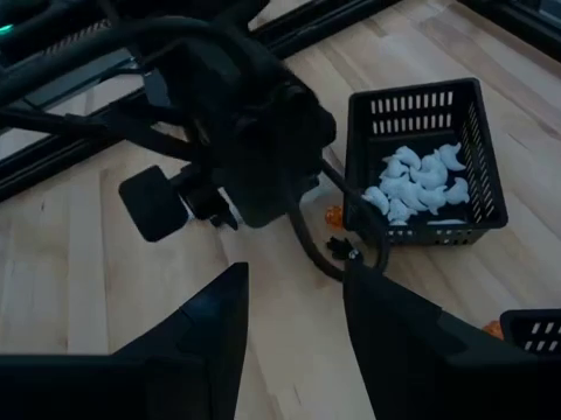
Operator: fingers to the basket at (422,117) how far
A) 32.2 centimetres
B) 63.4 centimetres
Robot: A) 32.2 centimetres
